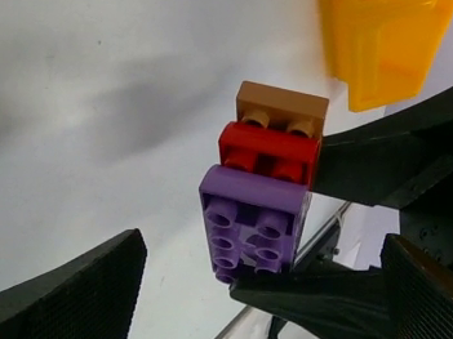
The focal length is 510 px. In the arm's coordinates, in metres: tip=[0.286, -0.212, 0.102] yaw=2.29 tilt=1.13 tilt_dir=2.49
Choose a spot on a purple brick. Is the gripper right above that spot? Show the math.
Purple brick: pixel (253, 212)
Spot straight below the gripper: (26, 153)
Gap right in the image ≈ 0.012 m
Gap up in the image ≈ -0.003 m
Image right, in the arm's axes = (cos(yaw), sin(yaw)) = (cos(2.29), sin(2.29)) = (-0.659, 0.752)
Image up, in the arm's axes = (-sin(yaw), cos(yaw)) = (-0.752, -0.659)
Move = gap right × image right + gap up × image up = 0.012 × (-0.659, 0.752) + (-0.003) × (-0.752, -0.659) = (-0.006, 0.011) m
Goal = tip + move = (0.286, -0.212) + (-0.006, 0.011) = (0.280, -0.201) m
Distance to move = √((-0.006)² + 0.011²) = 0.013 m
Lined up (within 0.02 m)? 0.013 < 0.02, so yes
